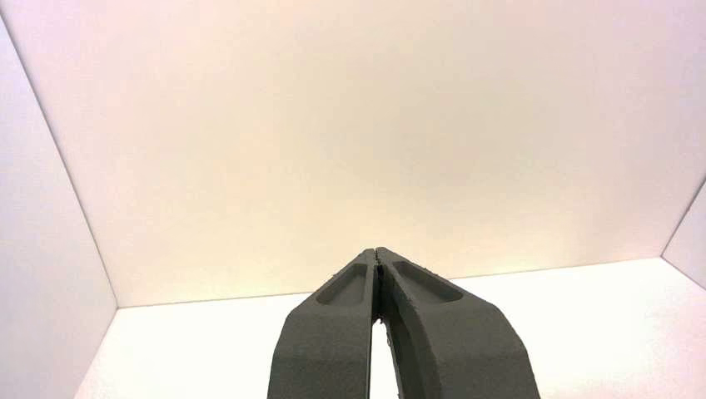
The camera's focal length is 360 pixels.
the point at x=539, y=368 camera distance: 55.4 cm.
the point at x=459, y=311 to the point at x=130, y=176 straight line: 55.6 cm.
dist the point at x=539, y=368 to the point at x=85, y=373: 68.4 cm.
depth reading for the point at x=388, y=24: 46.6 cm.
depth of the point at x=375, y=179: 57.8 cm.
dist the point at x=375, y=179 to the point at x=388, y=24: 22.5 cm.
